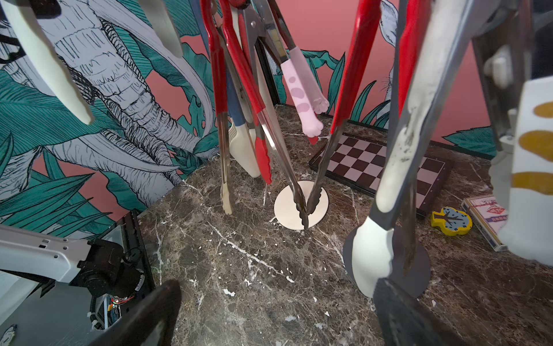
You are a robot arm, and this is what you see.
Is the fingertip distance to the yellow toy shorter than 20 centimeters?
No.
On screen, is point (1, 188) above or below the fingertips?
Above.
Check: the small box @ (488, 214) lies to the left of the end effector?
No.
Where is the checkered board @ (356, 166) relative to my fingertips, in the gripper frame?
Right by 20.1 centimeters, down by 10.4 centimeters and forward by 38.2 centimeters.
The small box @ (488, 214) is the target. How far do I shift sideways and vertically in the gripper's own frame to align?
Right by 37.2 centimeters and down by 11.5 centimeters.
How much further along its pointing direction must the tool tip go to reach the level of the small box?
21.5 centimeters.
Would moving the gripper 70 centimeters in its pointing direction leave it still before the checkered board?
No.
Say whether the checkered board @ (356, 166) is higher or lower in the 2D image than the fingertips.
Higher.
